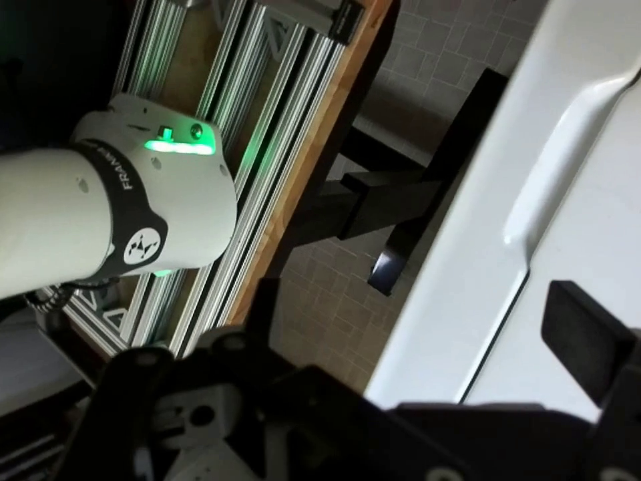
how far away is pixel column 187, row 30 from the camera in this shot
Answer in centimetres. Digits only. 52.7
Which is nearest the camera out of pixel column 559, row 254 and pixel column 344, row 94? pixel column 559, row 254
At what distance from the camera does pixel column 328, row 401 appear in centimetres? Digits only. 8.8
